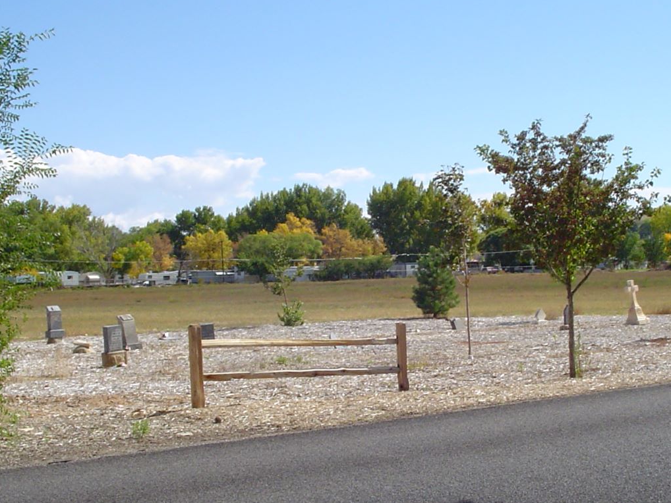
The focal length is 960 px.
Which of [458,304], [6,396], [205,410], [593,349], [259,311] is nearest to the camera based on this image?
[205,410]

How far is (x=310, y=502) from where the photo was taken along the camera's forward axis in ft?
23.8

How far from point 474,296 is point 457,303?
2554 centimetres

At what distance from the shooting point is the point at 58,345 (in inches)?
1185

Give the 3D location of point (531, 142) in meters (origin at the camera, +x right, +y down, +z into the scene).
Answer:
(3.42, -1.89, 16.81)

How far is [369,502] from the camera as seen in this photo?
7.18m

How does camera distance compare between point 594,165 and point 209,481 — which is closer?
point 209,481

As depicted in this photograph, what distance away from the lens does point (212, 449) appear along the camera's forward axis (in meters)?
10.0

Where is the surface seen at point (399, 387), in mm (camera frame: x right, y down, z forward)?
(1006, 2129, 14919)

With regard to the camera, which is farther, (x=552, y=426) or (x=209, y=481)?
(x=552, y=426)

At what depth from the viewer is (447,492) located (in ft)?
24.5

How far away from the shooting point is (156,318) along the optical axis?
48867 mm

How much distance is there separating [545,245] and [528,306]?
35.3m

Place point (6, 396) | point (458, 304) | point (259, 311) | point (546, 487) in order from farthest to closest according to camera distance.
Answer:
point (259, 311) > point (458, 304) > point (6, 396) > point (546, 487)

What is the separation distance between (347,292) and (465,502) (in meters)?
70.6

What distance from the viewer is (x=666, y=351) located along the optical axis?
21957mm

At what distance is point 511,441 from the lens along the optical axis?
389 inches

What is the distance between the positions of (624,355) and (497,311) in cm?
2604

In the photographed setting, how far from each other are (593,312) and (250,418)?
34430 millimetres

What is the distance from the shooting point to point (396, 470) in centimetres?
846

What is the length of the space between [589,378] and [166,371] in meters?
9.00

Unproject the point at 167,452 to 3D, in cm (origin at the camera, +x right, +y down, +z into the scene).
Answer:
(-174, 209, 991)

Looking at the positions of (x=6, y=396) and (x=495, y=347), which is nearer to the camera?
(x=6, y=396)
